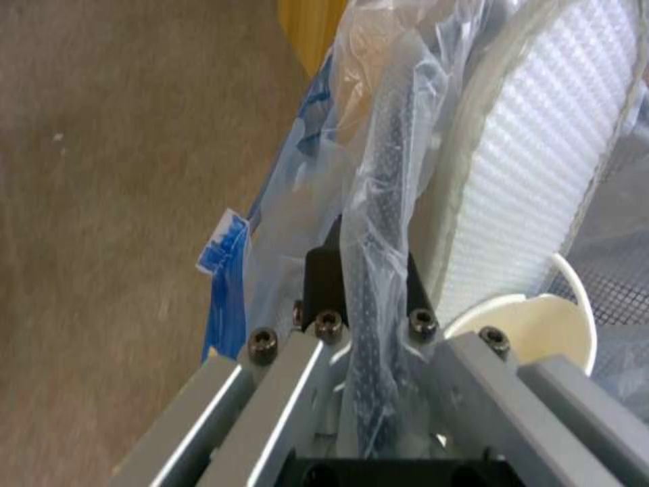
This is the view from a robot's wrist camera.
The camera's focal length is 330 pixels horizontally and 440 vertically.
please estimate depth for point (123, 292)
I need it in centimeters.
49.6 cm
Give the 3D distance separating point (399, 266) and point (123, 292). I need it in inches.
20.1 in
